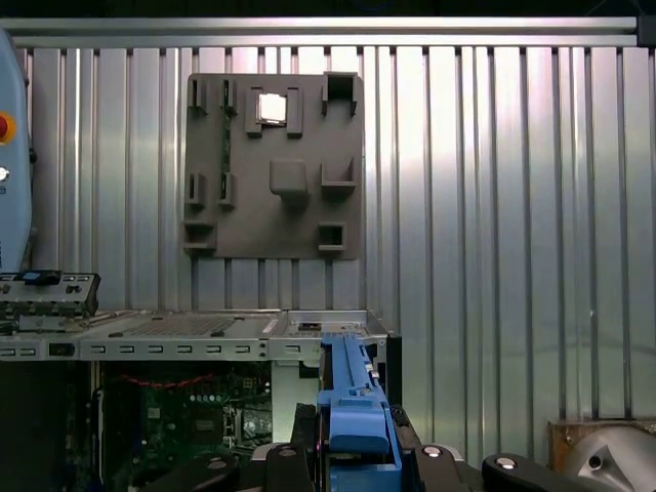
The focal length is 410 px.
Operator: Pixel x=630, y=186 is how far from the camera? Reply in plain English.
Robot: Measured from the camera, pixel x=630, y=186 is 48.5 cm away.
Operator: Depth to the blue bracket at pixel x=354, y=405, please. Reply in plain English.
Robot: The camera sees the blue bracket at pixel x=354, y=405 at a depth of 13.4 cm.
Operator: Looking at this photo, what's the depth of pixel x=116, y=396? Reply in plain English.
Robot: In this image, the depth of pixel x=116, y=396 is roughly 40.7 cm.
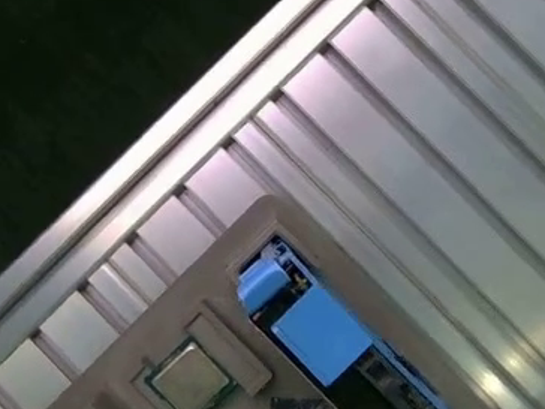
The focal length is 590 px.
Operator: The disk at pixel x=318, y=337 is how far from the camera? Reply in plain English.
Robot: Measured from the camera, the disk at pixel x=318, y=337 is 19.0 cm away.
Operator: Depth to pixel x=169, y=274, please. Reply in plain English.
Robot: The camera sees pixel x=169, y=274 at a depth of 34.9 cm.
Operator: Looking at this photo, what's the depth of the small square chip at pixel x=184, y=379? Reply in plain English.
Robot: In this image, the depth of the small square chip at pixel x=184, y=379 is roughly 32.8 cm.
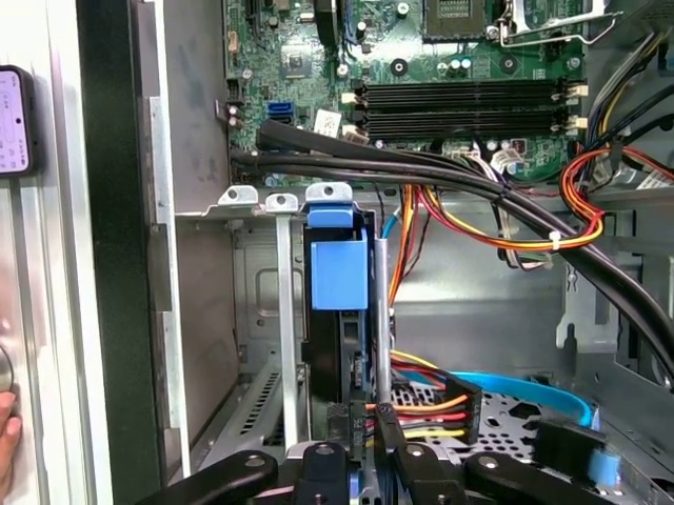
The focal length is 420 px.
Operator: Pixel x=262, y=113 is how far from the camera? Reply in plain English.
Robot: Measured from the camera, pixel x=262, y=113 is 29.3 cm away.
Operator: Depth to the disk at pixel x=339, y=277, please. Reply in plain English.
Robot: The camera sees the disk at pixel x=339, y=277 at a depth of 15.9 cm.
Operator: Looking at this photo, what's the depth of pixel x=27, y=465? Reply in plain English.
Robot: In this image, the depth of pixel x=27, y=465 is roughly 34.2 cm.
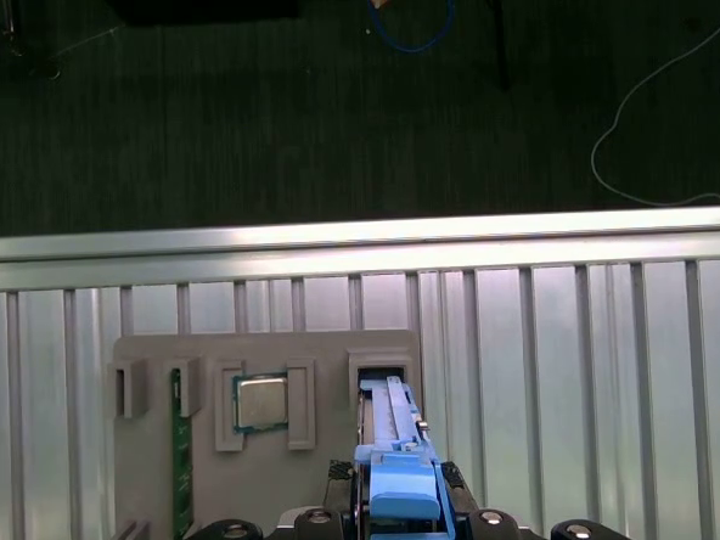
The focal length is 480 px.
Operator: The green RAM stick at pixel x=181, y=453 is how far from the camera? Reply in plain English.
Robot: Measured from the camera, the green RAM stick at pixel x=181, y=453 is 30.8 cm away.
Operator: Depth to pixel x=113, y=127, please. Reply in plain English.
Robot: The camera sees pixel x=113, y=127 at a depth of 117.0 cm.
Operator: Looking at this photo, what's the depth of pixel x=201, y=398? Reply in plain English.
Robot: In this image, the depth of pixel x=201, y=398 is roughly 31.5 cm.
